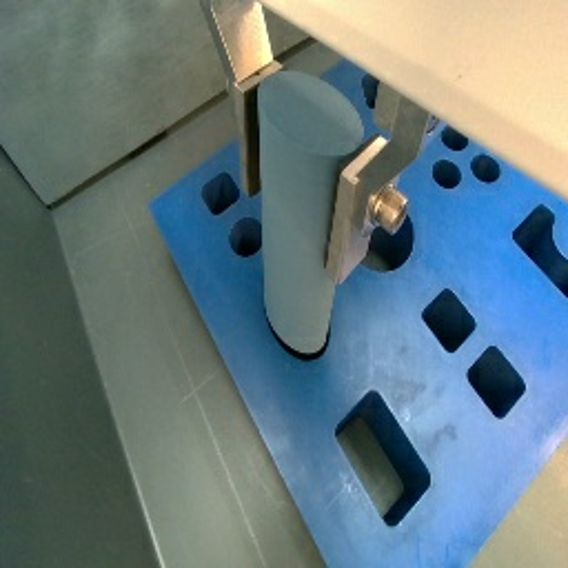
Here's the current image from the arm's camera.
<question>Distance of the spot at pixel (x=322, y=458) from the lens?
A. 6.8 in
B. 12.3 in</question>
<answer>A</answer>
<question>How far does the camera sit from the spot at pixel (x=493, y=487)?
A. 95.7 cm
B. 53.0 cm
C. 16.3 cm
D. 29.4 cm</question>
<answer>C</answer>
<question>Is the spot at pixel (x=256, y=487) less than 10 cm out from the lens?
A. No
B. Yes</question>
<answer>A</answer>
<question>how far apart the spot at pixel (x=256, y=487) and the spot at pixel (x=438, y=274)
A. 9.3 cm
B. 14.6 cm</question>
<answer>B</answer>
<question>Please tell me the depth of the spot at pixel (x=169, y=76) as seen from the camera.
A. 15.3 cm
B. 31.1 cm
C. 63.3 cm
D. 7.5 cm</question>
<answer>B</answer>
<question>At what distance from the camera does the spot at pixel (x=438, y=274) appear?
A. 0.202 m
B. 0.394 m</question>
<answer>A</answer>
